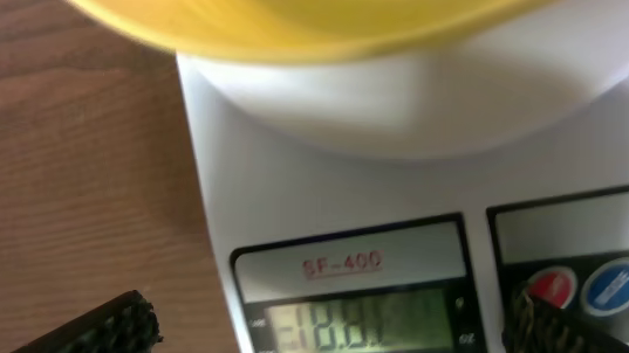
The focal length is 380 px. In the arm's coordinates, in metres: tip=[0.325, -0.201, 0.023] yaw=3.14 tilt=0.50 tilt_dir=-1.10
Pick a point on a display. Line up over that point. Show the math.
Display: pixel (362, 322)
Spot straight below the gripper: (337, 302)
Gap right in the image ≈ 0.007 m
Gap up in the image ≈ -0.006 m
Image right, in the arm's axes = (cos(yaw), sin(yaw)) = (cos(3.14), sin(3.14)) = (-1.000, 0.002)
Image up, in the arm's axes = (-sin(yaw), cos(yaw)) = (-0.002, -1.000)
Move = gap right · image right + gap up · image up = 0.007 · (-1.000, 0.002) + (-0.006) · (-0.002, -1.000) = (-0.007, 0.006) m
New position = tip + move = (0.325, -0.201) + (-0.007, 0.006) = (0.318, -0.195) m
Length of the move = √((-0.007)² + 0.006²) = 0.009 m
Lined up before the move (within 0.02 m)? 0.009 < 0.02, so yes
